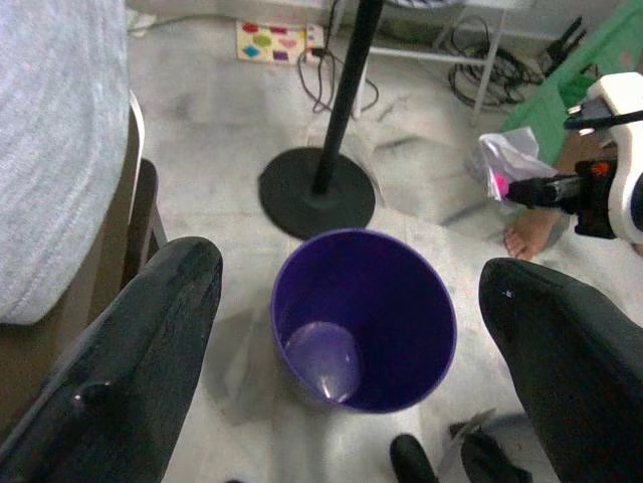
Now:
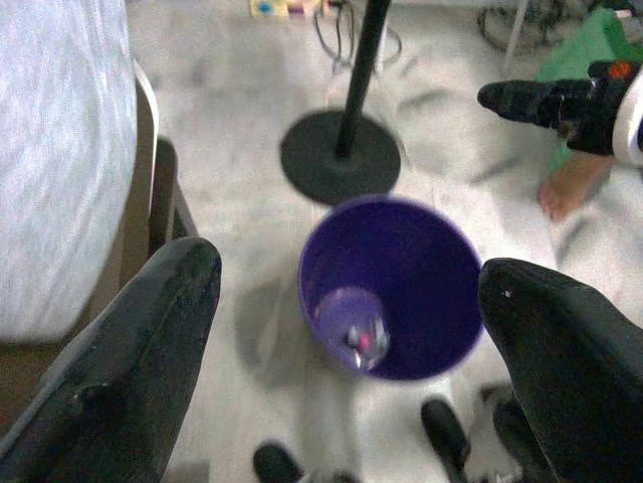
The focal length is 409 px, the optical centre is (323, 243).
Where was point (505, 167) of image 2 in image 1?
[473, 211]
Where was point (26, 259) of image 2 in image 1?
[12, 241]
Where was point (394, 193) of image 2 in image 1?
[369, 229]
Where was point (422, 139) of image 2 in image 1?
[396, 181]
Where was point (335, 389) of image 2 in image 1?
[303, 425]
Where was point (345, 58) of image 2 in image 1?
[325, 102]
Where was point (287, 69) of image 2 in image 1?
[270, 109]
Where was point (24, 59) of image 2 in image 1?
[31, 59]
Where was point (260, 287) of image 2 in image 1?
[232, 317]
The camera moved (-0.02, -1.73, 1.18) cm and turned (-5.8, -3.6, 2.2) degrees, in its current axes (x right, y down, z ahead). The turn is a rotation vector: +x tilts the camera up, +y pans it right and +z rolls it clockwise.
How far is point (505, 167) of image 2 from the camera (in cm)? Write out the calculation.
Same point in image 1: (473, 211)
Lens distortion: small
Corrected for the turn = (473, 211) rotated by (5.8, 3.6, -2.2) degrees = (503, 161)
Disparity in y = 161 − 167 = -6 px, too small to triangulate
Estimated depth ≈ 101.8 cm
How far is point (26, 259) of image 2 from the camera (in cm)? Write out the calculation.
Same point in image 1: (12, 241)
Lens distortion: small
Corrected for the turn = (12, 241) rotated by (5.8, 3.6, -2.2) degrees = (49, 211)
Disparity in y = 211 − 259 = -48 px
Pixels from centre = 211 − 243 = -32 px
Depth = (focal length × move down − pixels from centre × move ahead) ÷ disparity = (409 × (-1.73) − (-32) × 1.18) ÷ (-48) = (-707.57 − (-37.76)) ÷ (-48) = -669.81 ÷ (-48) = 14.0 cm
